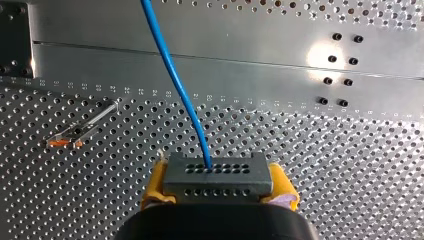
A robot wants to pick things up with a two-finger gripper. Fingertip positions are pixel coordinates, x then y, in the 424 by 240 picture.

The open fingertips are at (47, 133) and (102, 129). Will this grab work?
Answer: Yes

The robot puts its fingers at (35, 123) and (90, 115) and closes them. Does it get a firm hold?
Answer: No

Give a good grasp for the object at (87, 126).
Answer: [[42, 134], [108, 132]]

